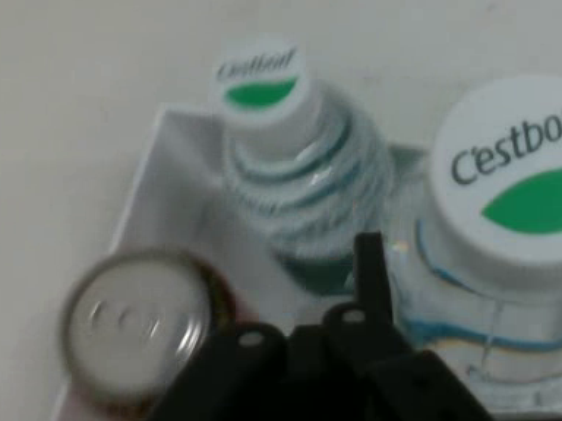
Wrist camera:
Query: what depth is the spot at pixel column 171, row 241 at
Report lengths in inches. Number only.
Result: 17.0
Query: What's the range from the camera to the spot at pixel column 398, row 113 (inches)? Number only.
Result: 18.3
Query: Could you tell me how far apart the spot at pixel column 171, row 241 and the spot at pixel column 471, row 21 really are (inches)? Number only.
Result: 8.0
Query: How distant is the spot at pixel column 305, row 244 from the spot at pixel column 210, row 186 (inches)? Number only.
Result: 6.0
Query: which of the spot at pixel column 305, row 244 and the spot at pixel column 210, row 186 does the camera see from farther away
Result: spot at pixel column 210, row 186
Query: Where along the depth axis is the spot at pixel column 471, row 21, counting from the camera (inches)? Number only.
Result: 18.8
